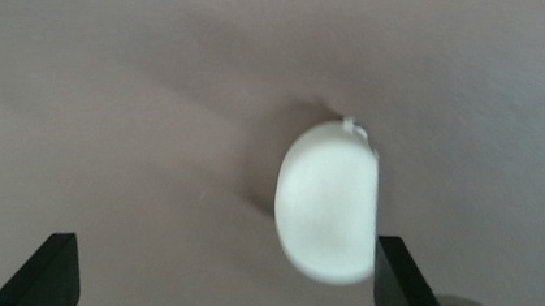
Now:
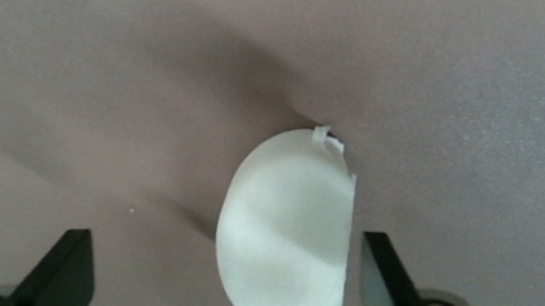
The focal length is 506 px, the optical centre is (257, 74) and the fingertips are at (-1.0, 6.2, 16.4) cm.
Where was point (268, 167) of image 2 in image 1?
[307, 149]
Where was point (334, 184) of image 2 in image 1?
[362, 163]
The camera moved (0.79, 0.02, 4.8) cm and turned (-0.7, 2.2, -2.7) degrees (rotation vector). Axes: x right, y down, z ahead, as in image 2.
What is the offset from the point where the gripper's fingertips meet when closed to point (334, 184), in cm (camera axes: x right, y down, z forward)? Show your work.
Same point in image 1: (362, 163)
Lens distortion: small
Without the rotation = (362, 163) rotated by (0.7, -2.2, 2.7) degrees = (338, 160)
Shift in y = 160 - 184 = -24 px
Pixels from centre = 160 - 74 = 86 px
Depth = (focal length · move down - pixels from centre · move ahead) / shift = (506 · 0.02 - 86 · 4.8) / (-24) = (10.12 - 412.8) / (-24) = -402.68 / (-24) = 16.8 cm
Right of the camera = (x - centre x) · depth / focal length = (334 - 257) · 16.8 / 506 = 2.6 cm
Down from the camera = (y - centre y) · depth / focal length = (184 - 74) · 16.8 / 506 = 3.7 cm
Offset = (right, down, depth) - fingertips = (2.6, 3.7, 16.8) - (-1.0, 6.2, 16.4) = (3.6, -2.5, 0.4) cm
Between the fingers? no
